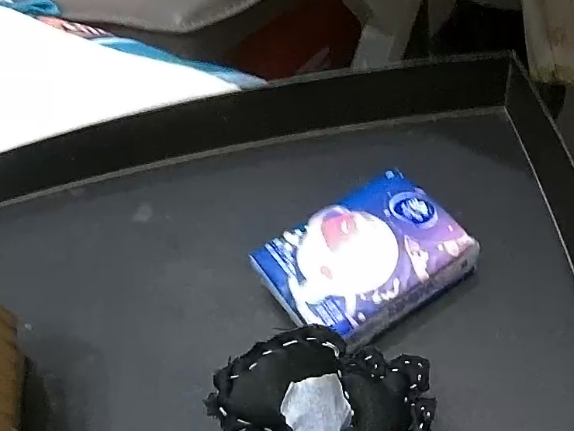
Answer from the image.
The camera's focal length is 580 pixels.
How far should the jaws open to grab the blue tissue pack? In m, please. Roughly is fine. Format: JSON
Answer: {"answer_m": 0.07}
How far is the shallow black tray located at column 115, row 234 away from the blue tissue pack located at column 374, row 255? In m, please. Roughly is fine. Format: JSON
Answer: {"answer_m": 0.12}
